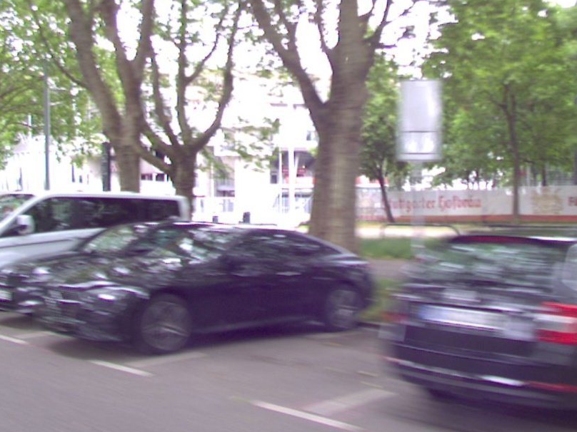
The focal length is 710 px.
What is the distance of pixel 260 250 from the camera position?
10504 millimetres

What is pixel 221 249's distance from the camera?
10.3 m

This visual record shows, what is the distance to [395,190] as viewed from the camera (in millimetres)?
58231

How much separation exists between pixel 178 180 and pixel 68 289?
20.2m

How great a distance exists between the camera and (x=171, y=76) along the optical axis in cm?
3435

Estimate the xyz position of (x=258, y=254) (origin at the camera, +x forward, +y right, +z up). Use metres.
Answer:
(10.44, -0.43, -0.54)

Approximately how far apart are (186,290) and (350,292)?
8.84 feet

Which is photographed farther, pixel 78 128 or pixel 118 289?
pixel 78 128

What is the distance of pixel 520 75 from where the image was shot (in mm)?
36909

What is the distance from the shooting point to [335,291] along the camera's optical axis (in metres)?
9.57

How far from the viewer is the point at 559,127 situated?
41773mm

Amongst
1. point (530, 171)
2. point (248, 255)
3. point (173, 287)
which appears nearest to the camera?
point (173, 287)

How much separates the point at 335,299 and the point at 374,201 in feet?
134

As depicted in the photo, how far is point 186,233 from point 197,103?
20651 mm

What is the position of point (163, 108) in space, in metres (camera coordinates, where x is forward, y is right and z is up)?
(26.68, -4.67, 3.92)

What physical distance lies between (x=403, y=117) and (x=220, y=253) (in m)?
3.47

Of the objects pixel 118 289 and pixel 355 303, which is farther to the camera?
pixel 355 303

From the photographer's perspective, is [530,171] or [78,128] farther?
[530,171]

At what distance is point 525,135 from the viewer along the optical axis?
4262 cm

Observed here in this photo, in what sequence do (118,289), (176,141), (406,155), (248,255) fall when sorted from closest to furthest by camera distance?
(118,289) → (248,255) → (406,155) → (176,141)

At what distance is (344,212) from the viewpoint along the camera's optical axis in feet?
41.8

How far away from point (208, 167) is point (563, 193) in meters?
22.3

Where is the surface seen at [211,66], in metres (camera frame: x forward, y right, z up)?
(35.86, -3.88, 7.32)
